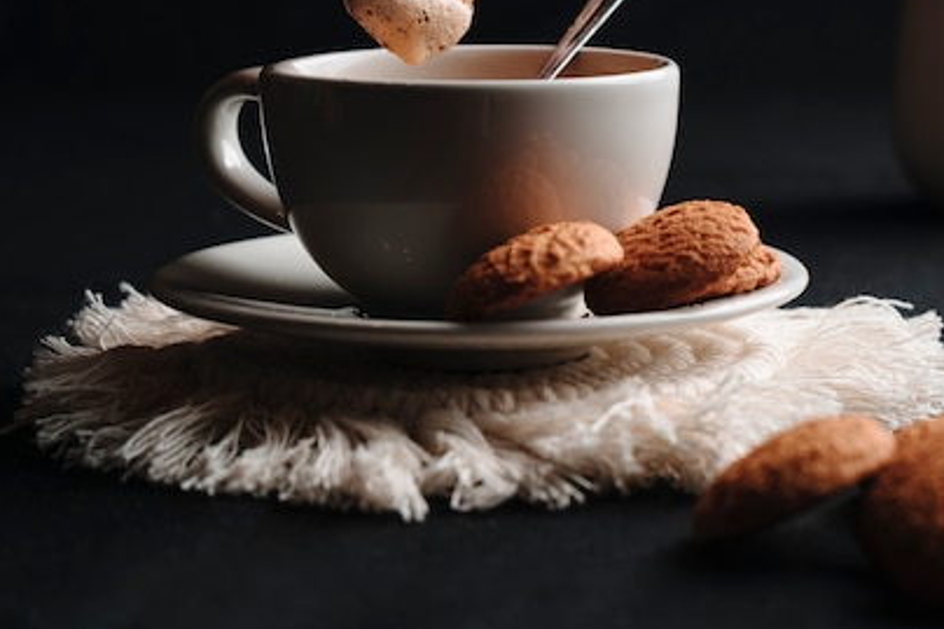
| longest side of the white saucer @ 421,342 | 14.7 centimeters |
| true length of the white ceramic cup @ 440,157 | 10.7 centimeters |
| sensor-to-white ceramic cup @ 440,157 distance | 68.5 centimeters |
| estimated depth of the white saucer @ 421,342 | 65.6 centimeters |
